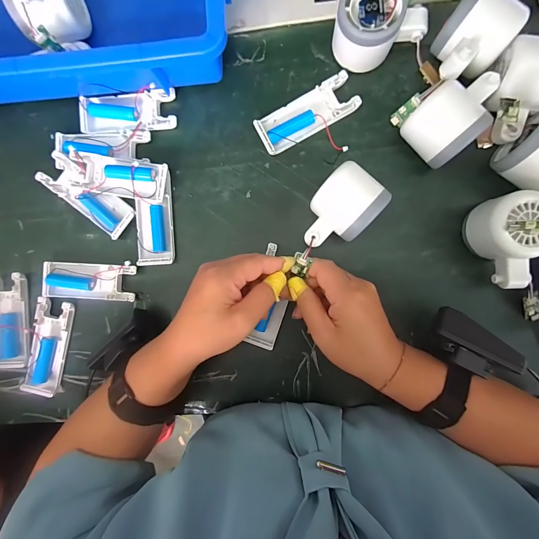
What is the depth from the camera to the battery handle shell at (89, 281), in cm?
33.6
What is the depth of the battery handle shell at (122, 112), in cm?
32.8
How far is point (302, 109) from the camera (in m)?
0.307
